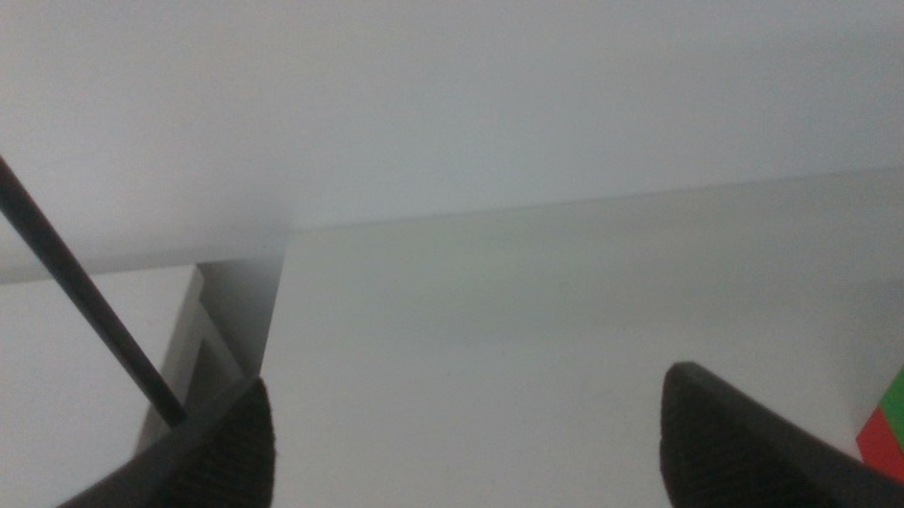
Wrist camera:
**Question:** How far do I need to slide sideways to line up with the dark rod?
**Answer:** Estimate: 0.263 metres to the left.

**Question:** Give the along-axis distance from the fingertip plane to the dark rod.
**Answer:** 0.274 metres in the pointing direction.

